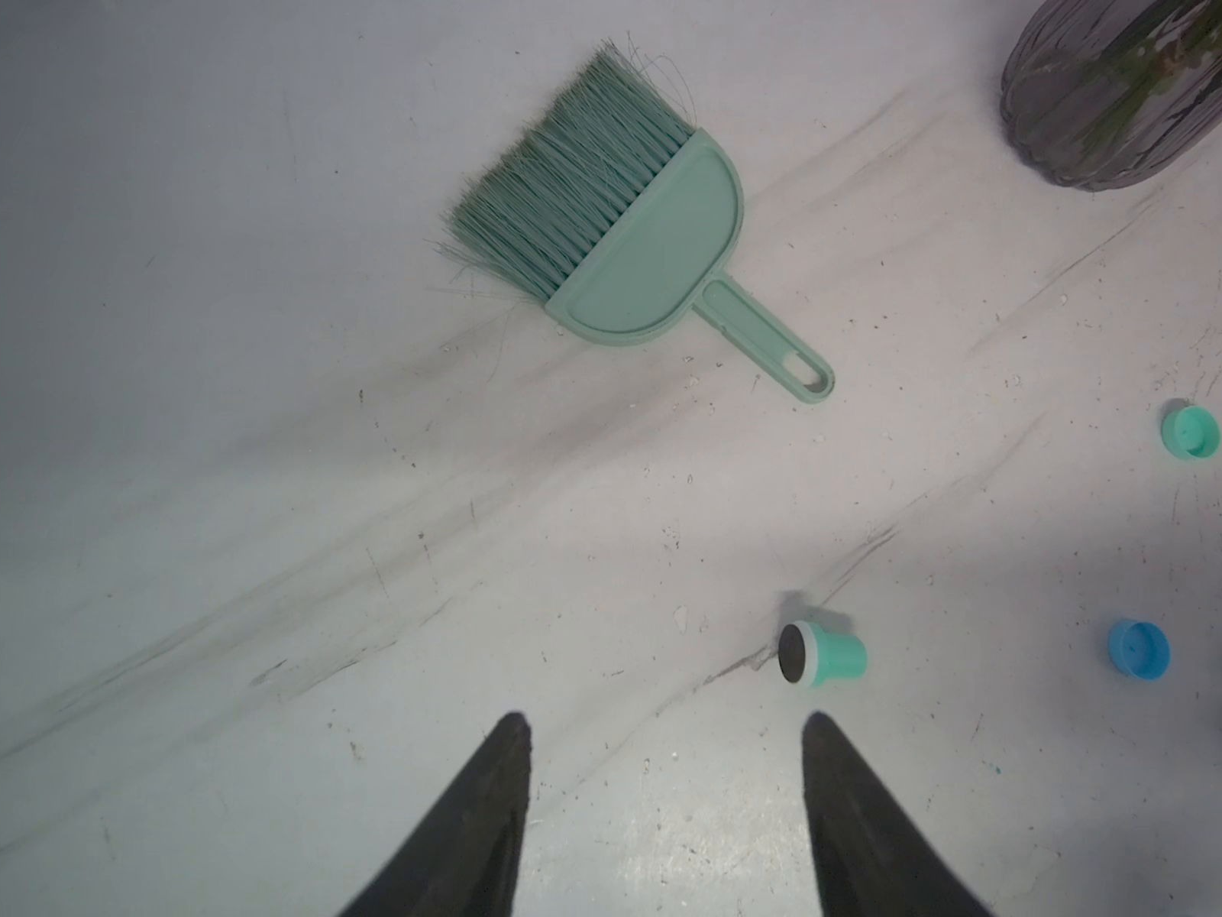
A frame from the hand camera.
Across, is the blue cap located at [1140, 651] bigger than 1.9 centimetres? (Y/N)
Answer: Y.
